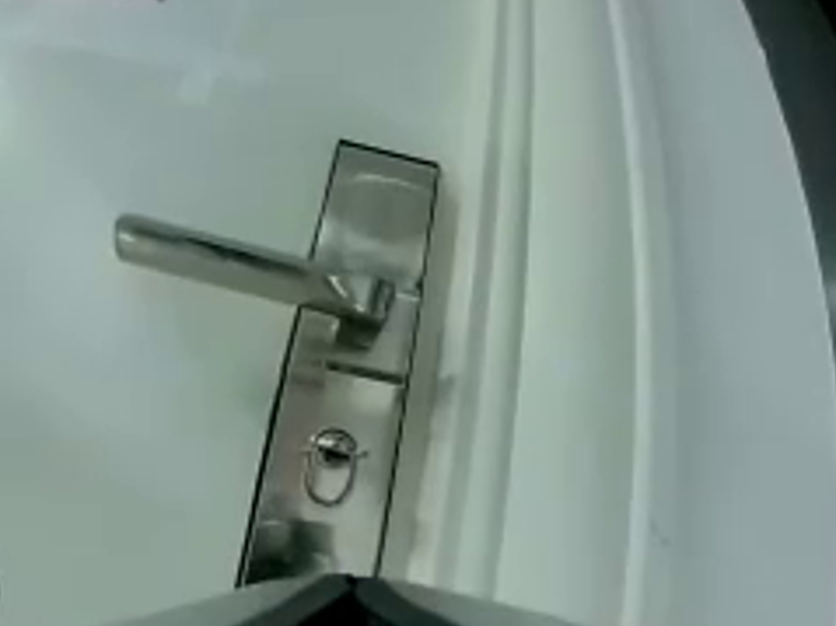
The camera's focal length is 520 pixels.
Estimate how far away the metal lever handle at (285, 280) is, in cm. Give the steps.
Actual size: about 12.4 cm
Endpoints: (116, 236), (387, 307)
Size in the image = sqrt((387 - 116)^2 + (307 - 236)^2) = 280 px
Depth = focal length * actual size / size in the image = 520 * 12.4 / 280 = 23.0 cm
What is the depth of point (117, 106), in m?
0.316
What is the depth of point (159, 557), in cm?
23.7
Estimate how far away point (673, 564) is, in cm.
22.5
